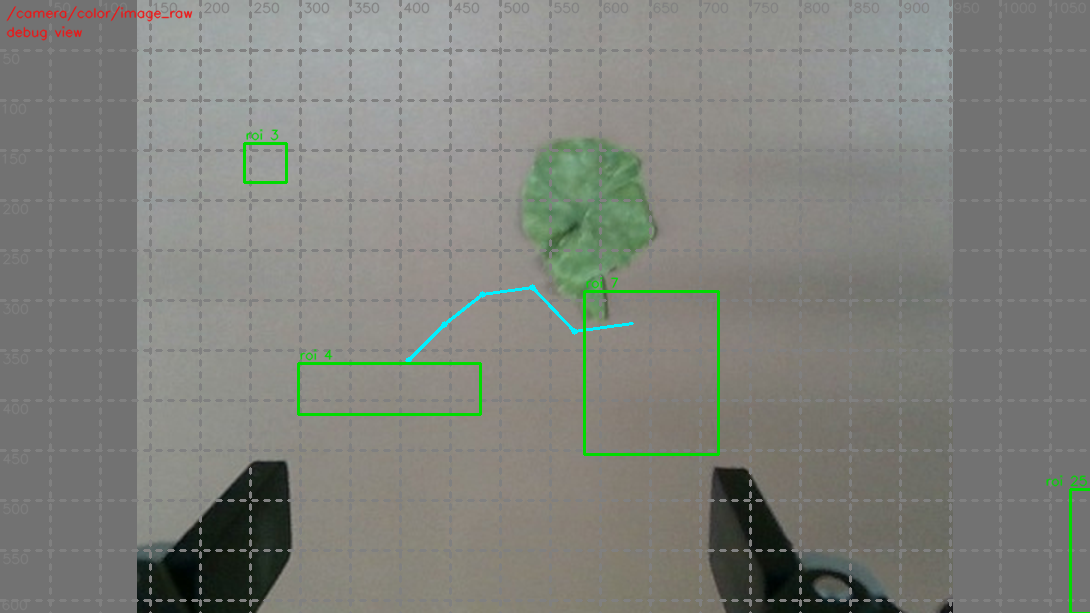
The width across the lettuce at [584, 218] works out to 11 centimetres.
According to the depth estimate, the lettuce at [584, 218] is 58 centimetres from the camera.
